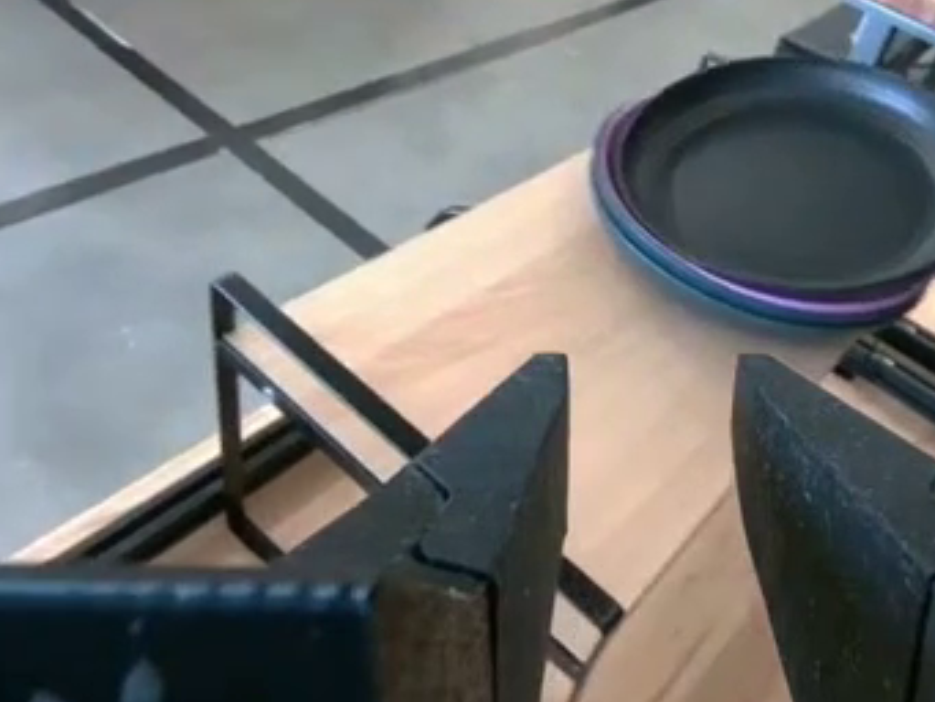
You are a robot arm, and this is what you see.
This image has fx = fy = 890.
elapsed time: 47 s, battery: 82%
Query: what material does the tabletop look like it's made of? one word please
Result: wood
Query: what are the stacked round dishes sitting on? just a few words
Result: on the wooden tabletop
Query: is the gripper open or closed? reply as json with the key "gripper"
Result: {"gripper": "open"}
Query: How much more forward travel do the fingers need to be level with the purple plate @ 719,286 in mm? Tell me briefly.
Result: Roughly 303 mm ahead of the tips.
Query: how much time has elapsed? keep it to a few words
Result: 47 s
